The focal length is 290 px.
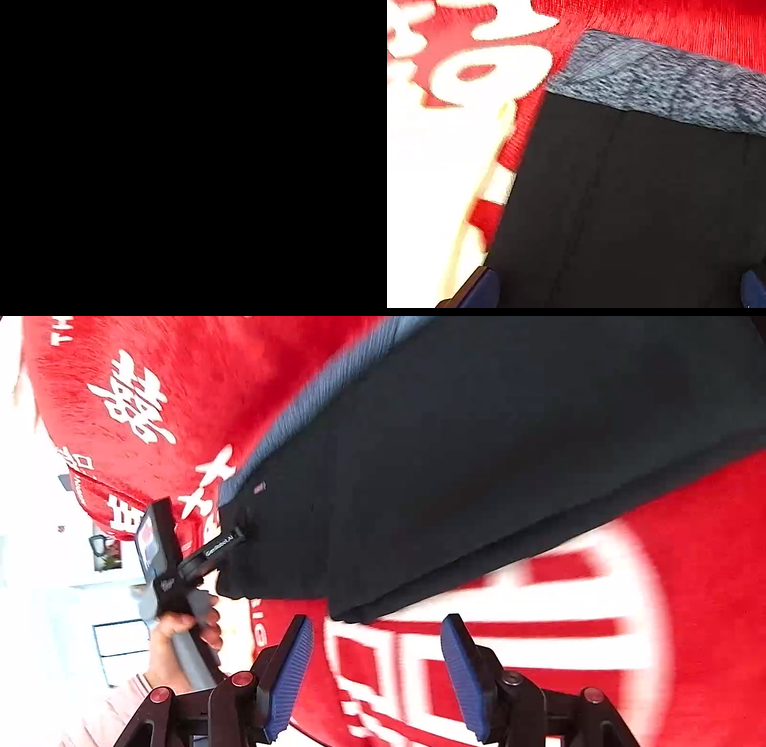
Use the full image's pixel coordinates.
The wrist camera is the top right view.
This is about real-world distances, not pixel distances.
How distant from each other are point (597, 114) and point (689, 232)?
0.083 m

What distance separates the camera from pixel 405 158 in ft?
0.678

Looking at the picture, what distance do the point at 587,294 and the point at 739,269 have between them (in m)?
0.078

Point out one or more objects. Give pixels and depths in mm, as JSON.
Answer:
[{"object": "black pants", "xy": [709, 264], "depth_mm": 125}]

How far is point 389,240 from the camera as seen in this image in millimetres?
171

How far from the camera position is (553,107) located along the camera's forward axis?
0.177 meters

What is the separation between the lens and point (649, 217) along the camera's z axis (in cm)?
14.1

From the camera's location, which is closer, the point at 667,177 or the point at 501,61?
the point at 667,177

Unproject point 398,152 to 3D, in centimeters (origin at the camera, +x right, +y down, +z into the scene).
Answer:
(-15.2, -0.5, 21.4)

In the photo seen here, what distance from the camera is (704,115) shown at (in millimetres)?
148

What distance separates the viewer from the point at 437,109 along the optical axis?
0.760 feet

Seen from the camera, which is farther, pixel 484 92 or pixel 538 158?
pixel 484 92

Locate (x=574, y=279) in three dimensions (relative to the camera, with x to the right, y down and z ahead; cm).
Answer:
(-0.2, 6.2, 13.4)

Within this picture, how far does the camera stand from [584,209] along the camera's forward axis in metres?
0.147

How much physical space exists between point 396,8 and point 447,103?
0.570 feet

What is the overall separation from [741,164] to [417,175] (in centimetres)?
21.4

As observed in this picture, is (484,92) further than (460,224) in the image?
Yes

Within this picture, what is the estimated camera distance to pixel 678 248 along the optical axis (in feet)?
0.433
